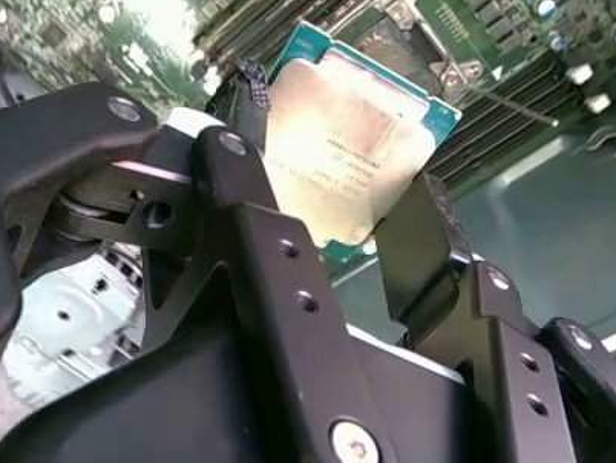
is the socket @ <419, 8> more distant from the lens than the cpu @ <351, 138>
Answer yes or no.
yes
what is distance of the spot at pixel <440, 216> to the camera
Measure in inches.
5.6 inches
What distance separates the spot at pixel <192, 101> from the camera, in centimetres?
33.9 centimetres
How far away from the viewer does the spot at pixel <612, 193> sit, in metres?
0.293 metres
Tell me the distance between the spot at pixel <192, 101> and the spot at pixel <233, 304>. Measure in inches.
10.7 inches
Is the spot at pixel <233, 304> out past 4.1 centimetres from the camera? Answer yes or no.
yes
